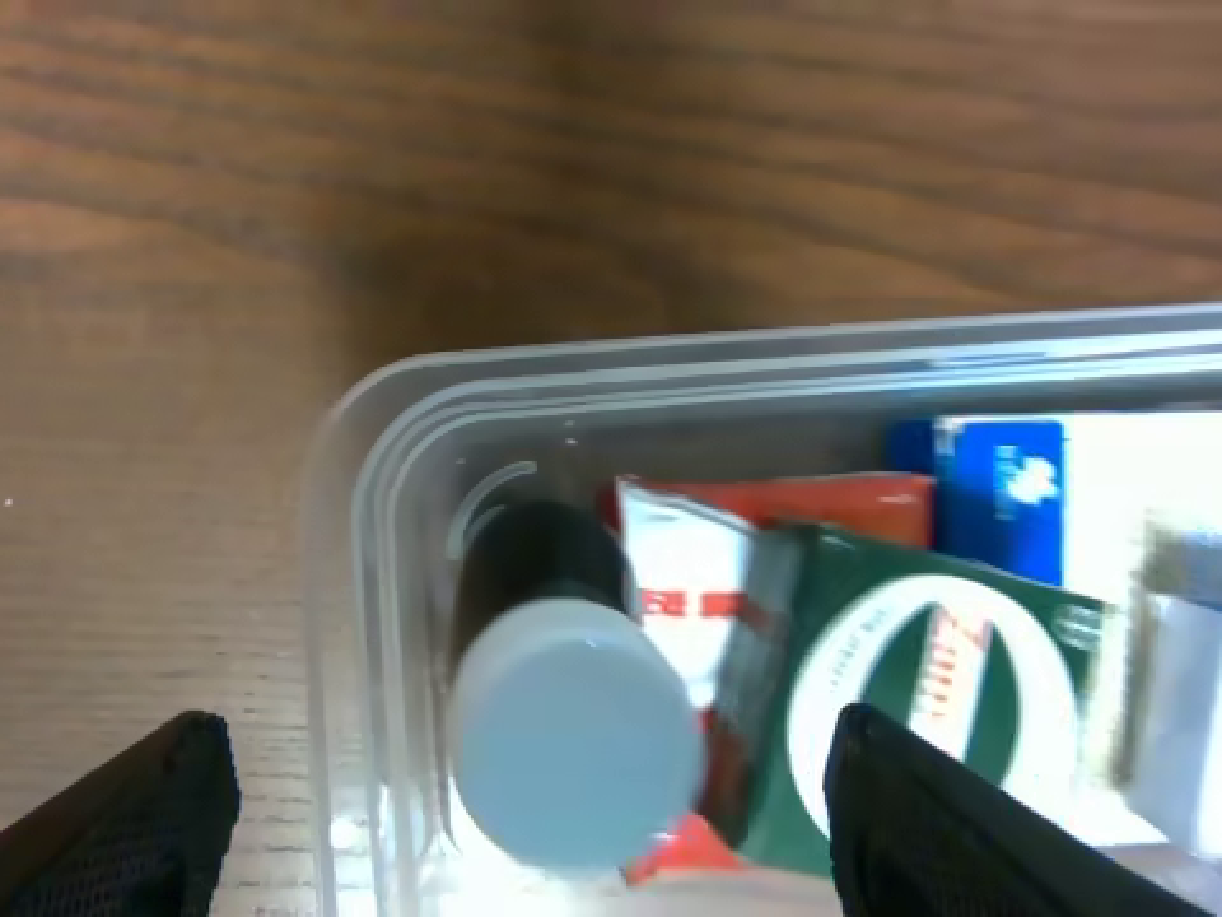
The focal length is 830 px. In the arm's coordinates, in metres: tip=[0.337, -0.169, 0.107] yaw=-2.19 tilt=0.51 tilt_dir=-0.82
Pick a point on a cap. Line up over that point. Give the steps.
Cap: pixel (574, 734)
Where the gripper would land: (499, 742)
Gap right in the image ≈ 0.009 m
Gap up in the image ≈ 0.001 m
Image right, in the arm's axes = (cos(yaw), sin(yaw)) = (cos(-2.19), sin(-2.19)) = (-0.580, -0.814)
Image up, in the arm's axes = (-sin(yaw), cos(yaw)) = (0.814, -0.580)
Move = gap right × image right + gap up × image up = 0.009 × (-0.580, -0.814) + 0.001 × (0.814, -0.580) = (-0.004, -0.008) m
Target = tip + move = (0.337, -0.169) + (-0.004, -0.008) = (0.333, -0.177) m
Distance to move = √((-0.004)² + (-0.008)²) = 0.009 m
Already lined up (within 0.02 m)? 0.009 < 0.02, so yes
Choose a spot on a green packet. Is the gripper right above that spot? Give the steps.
Green packet: pixel (892, 625)
Where the gripper would land: (499, 742)
Gap right in the image ≈ 0.082 m
Gap up in the image ≈ 0.006 m
Image right, in the arm's axes = (cos(yaw), sin(yaw)) = (cos(-2.19), sin(-2.19)) = (-0.580, -0.814)
Image up, in the arm's axes = (-sin(yaw), cos(yaw)) = (0.814, -0.580)
Move = gap right × image right + gap up × image up = 0.082 × (-0.580, -0.814) + 0.006 × (0.814, -0.580) = (-0.043, -0.070) m
Target = tip + move = (0.337, -0.169) + (-0.043, -0.070) = (0.294, -0.239) m
Distance to move = √((-0.043)² + (-0.070)²) = 0.082 m
Lined up (within 0.02 m)? 0.082 ≥ 0.02, so no
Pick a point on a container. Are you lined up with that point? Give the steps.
Container: pixel (744, 406)
Where the gripper would land: (499, 742)
Gap right in the image ≈ 0.076 m
Gap up in the image ≈ 0.054 m
Image right, in the arm's axes = (cos(yaw), sin(yaw)) = (cos(-2.19), sin(-2.19)) = (-0.580, -0.814)
Image up, in the arm's axes = (-sin(yaw), cos(yaw)) = (0.814, -0.580)
Move = gap right × image right + gap up × image up = 0.076 × (-0.580, -0.814) + 0.054 × (0.814, -0.580) = (0.000, -0.093) m
Target = tip + move = (0.337, -0.169) + (0.000, -0.093) = (0.337, -0.262) m
Distance to move = √(0.000² + (-0.093)²) = 0.093 m
Lined up (within 0.02 m)? 0.093 ≥ 0.02, so no
